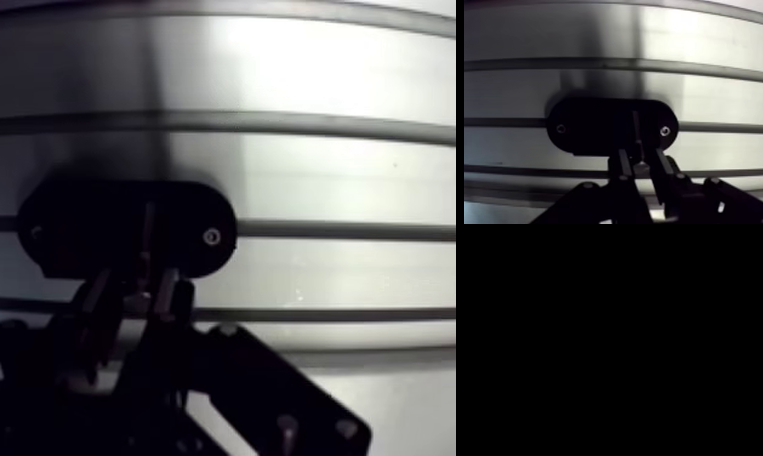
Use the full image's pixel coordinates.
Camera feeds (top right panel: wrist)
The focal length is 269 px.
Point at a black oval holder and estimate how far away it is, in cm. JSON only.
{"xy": [584, 129], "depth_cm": 20.4}
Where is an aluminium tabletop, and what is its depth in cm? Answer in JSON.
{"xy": [730, 83], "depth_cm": 19.7}
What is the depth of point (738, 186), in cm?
24.5
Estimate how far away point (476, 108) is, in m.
0.21
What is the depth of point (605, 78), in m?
0.20
